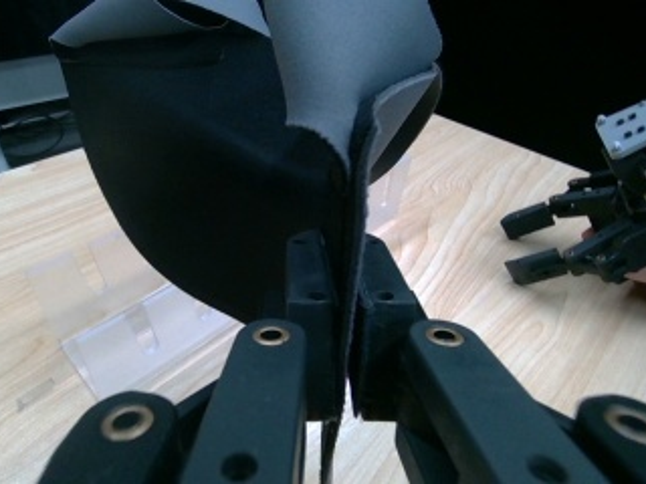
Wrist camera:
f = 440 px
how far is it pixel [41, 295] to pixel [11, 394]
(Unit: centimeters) About 7.9 centimeters.
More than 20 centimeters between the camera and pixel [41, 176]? Yes.
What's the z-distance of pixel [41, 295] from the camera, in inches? About 11.9 inches.
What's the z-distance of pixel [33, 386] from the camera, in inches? About 9.9 inches.
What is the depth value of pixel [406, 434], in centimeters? About 7.7 centimeters.
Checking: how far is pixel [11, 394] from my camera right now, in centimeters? About 24.6 centimeters.
